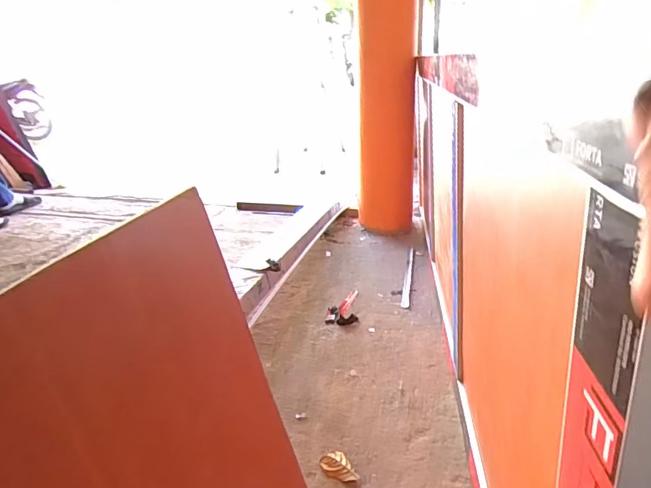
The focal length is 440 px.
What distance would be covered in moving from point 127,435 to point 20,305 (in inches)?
5.44

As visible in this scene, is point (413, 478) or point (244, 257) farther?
point (244, 257)

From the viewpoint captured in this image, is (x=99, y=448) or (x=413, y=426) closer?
(x=99, y=448)

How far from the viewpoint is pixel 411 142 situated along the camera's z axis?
1.91m

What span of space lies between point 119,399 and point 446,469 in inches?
29.76

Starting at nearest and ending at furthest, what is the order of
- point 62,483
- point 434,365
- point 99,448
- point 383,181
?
1. point 62,483
2. point 99,448
3. point 434,365
4. point 383,181

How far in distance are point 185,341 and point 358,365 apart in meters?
0.81

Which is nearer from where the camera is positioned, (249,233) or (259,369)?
(259,369)

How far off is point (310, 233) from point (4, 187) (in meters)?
1.76

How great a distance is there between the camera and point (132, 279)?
39.4cm

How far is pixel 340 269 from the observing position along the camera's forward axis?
1703 millimetres

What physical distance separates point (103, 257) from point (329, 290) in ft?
4.03

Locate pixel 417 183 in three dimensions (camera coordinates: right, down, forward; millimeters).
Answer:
(432, -283, 2043)

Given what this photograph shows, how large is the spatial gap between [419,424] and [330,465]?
23.4 cm

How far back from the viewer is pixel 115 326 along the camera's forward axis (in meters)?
0.36

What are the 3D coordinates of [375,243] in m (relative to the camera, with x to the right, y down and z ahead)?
(0.220, -0.005, 1.924)

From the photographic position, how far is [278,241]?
73.47 inches

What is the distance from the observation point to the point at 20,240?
72.59 inches

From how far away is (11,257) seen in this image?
5.727 feet

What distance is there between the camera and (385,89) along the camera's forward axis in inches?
70.76

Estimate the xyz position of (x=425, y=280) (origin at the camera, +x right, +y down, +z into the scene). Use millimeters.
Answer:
(364, 130, 1584)

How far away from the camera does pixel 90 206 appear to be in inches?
98.18

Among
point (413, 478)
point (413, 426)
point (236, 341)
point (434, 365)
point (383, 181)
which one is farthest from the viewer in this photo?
point (383, 181)
